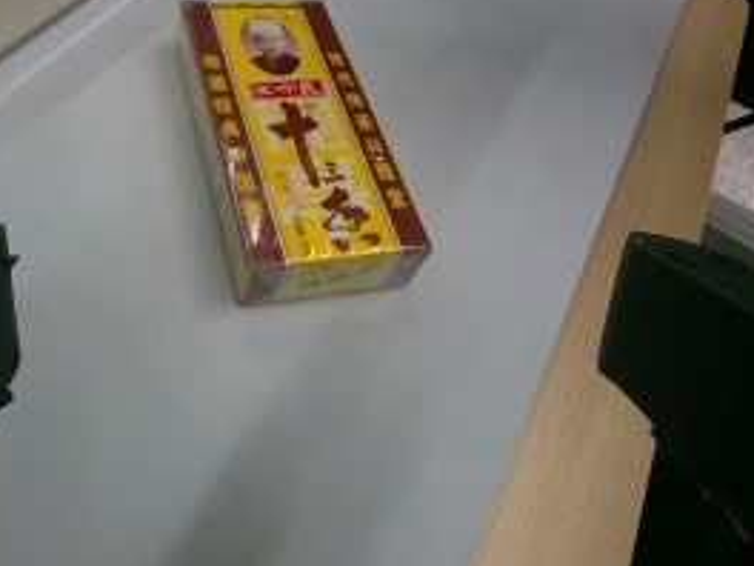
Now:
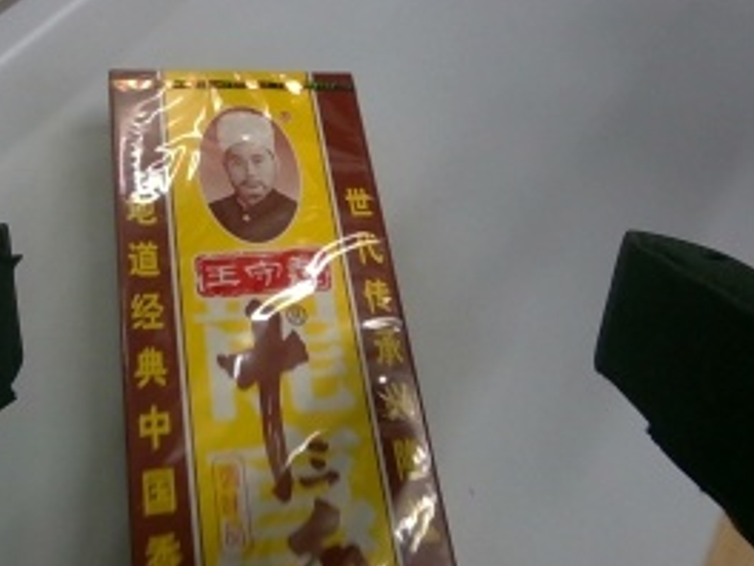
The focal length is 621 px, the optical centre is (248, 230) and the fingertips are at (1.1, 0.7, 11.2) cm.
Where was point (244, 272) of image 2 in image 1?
[275, 89]
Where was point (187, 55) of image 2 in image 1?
out of view
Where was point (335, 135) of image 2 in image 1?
[317, 28]
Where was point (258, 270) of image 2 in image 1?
[283, 88]
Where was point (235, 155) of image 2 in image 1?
[261, 37]
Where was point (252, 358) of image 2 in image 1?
[287, 126]
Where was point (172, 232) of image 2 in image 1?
[231, 72]
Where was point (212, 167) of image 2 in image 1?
[248, 43]
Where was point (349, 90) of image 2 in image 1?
[322, 8]
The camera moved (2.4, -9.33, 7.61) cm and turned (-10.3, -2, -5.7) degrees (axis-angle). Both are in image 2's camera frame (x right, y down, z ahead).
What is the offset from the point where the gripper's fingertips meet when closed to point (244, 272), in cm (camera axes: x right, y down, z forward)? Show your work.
Match in image 1: (275, 89)
Lens distortion: small
With the camera's turn undone = (275, 89) rotated by (10.3, 2, 5.7) degrees = (320, -30)
Parallax in y = -30 - 272 = -302 px
Pixels from centre = -30 - 230 = -260 px
Depth = (focal length · move down - pixels from centre · move ahead) / parallax = (621 · (-9.33) - (-260) · 7.61) / (-302) = (-5793.93 - (-1978.6)) / (-302) = -3815.33 / (-302) = 12.6 cm
Right of the camera = (x - centre x) · depth / focal length = (244 - 248) · 12.6 / 621 = -0.1 cm
Down from the camera = (y - centre y) · depth / focal length = (272 - 230) · 12.6 / 621 = 0.9 cm
Offset = (right, down, depth) - fingertips = (-0.1, 0.9, 12.6) - (1.1, 0.7, 11.2) = (-1.2, 0.2, 1.4) cm
Between the fingers? maybe
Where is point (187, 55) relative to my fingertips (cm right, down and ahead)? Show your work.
Match in image 1: out of view, so can't triangulate
Estimated depth ≈ 17.3 cm
Right of the camera = (x - centre x) · depth / focal length = (187 - 248) · 17.3 / 621 = -1.7 cm
Down from the camera = (y - centre y) · depth / focal length = (55 - 230) · 17.3 / 621 = -4.9 cm
Offset = (right, down, depth) - fingertips = (-1.7, -4.9, 17.3) - (1.1, 0.7, 11.2) = (-2.8, -5.6, 6.1) cm
Between the fingers? no
